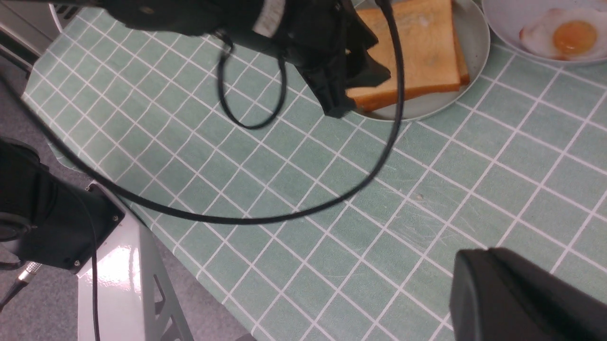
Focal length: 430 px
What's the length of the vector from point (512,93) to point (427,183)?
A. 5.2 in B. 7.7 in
A

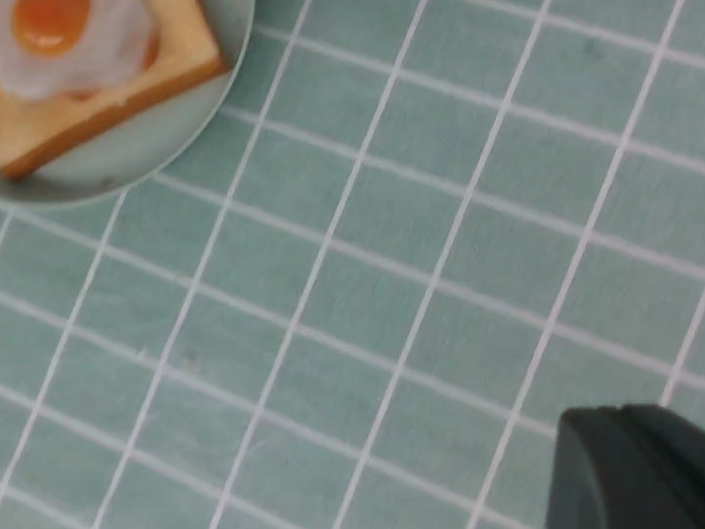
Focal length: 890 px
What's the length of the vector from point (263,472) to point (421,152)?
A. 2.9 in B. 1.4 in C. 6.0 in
C

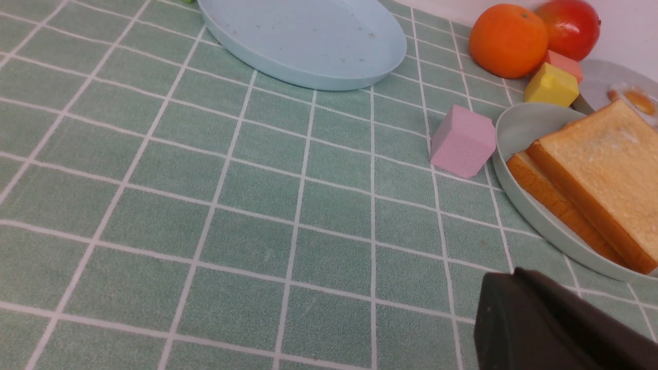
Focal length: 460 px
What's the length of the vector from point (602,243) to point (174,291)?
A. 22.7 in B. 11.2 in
B

